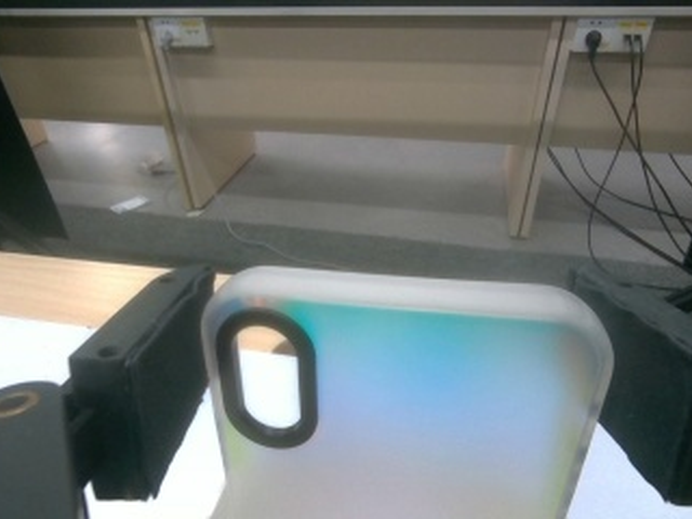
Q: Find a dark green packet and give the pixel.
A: I can't spot any dark green packet.
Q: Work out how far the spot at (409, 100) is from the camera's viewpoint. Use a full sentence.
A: Seen from the camera, the spot at (409, 100) lies at a depth of 1.4 m.
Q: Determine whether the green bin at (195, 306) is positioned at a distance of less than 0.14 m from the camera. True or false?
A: The camera can't see the green bin from here.
